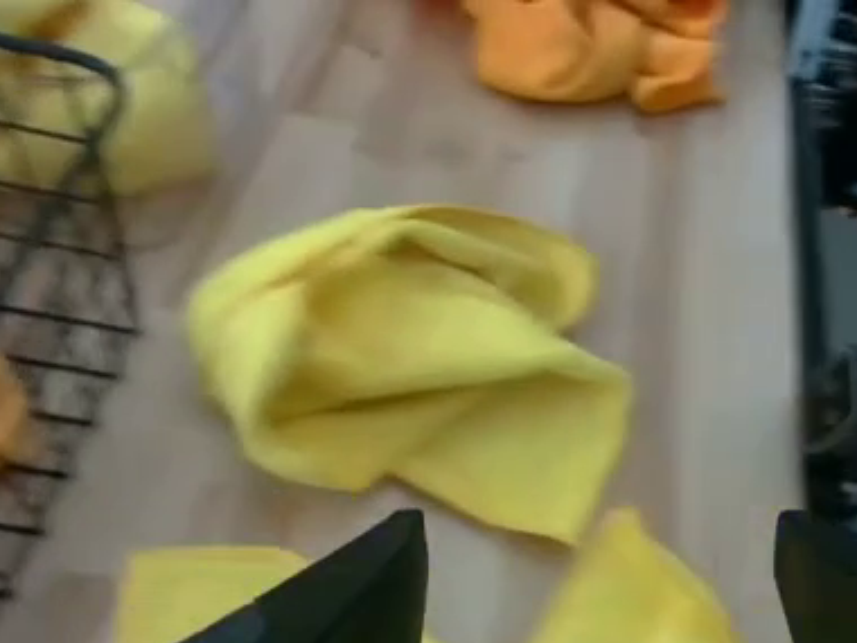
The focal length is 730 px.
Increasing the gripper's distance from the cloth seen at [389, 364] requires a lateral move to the right.
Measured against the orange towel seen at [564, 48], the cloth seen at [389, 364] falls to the left in the image.
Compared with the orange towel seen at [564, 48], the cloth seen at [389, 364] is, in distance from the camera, closer.
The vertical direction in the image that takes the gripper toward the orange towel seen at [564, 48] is up.
